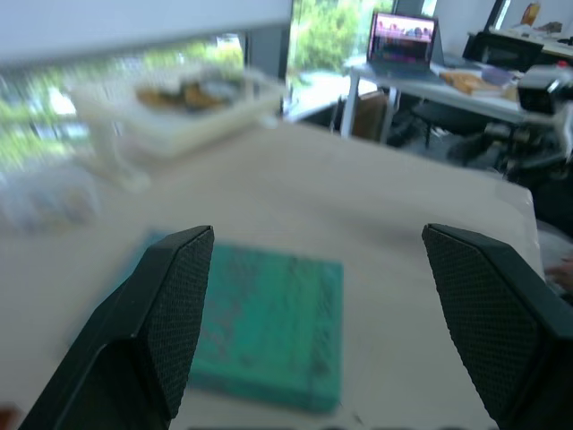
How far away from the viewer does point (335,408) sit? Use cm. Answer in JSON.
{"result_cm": 28.3}

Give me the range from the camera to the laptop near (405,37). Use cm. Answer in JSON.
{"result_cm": 128.8}

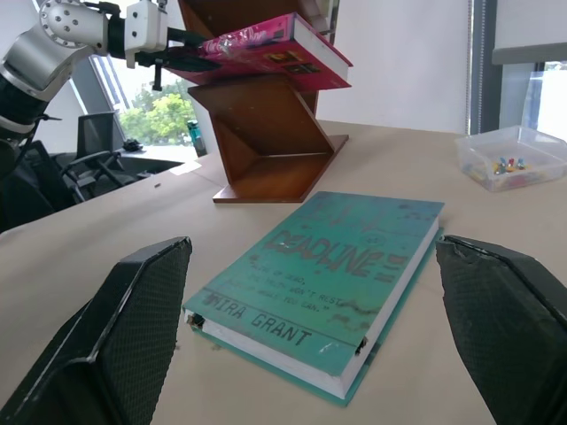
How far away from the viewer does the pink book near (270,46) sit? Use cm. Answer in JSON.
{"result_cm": 39.2}

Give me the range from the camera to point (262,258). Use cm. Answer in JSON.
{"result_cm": 35.9}

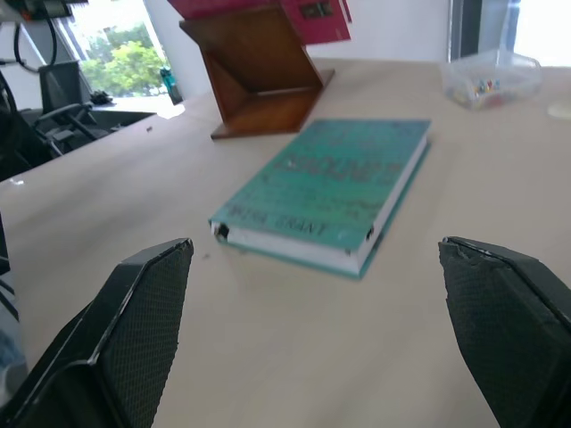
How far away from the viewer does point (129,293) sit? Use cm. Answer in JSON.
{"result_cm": 6.6}

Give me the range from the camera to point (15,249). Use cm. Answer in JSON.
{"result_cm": 47.8}

